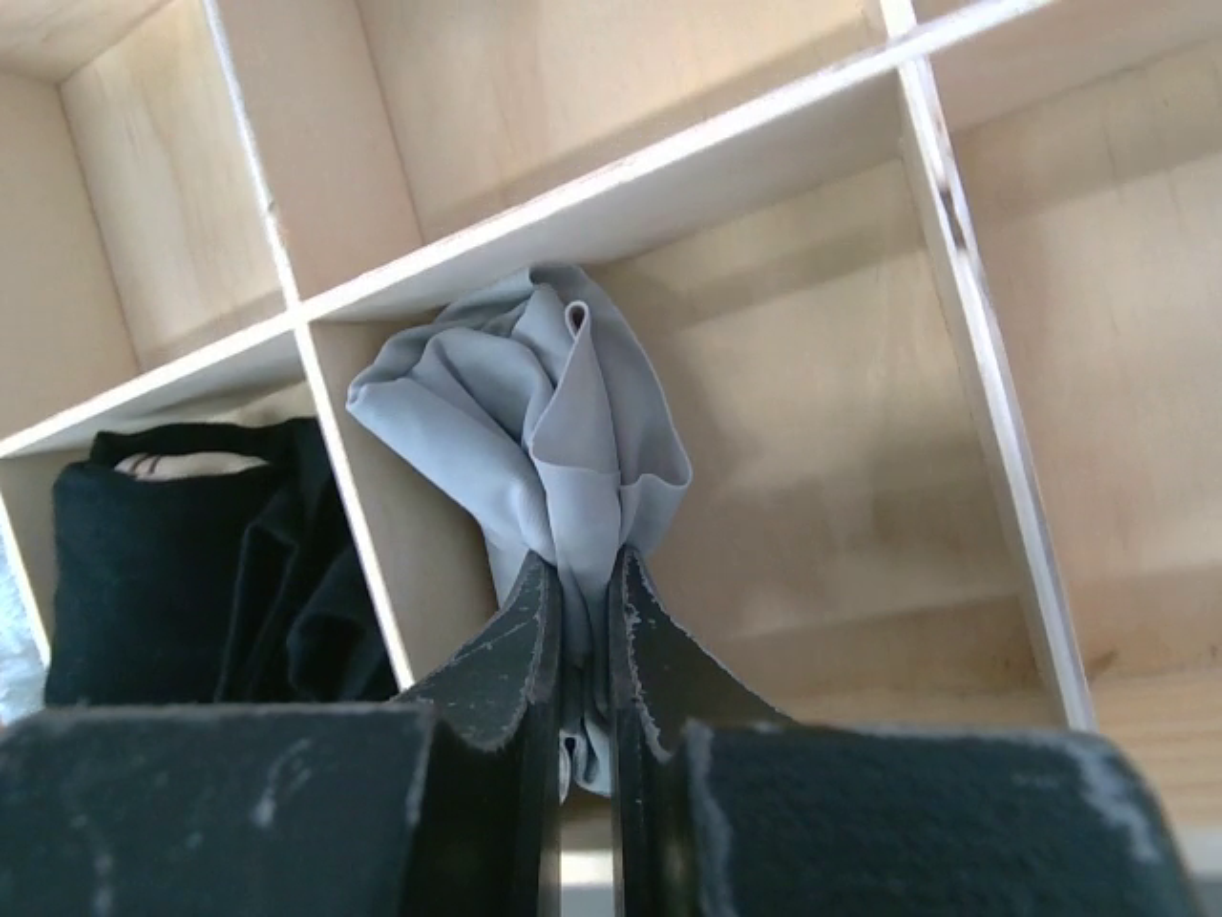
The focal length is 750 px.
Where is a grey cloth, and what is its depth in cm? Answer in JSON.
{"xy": [524, 402], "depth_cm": 13.9}
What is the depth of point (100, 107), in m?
0.214
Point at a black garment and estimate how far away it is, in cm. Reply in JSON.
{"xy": [214, 587], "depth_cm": 16.2}
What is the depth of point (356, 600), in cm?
14.8
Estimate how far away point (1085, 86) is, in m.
0.126
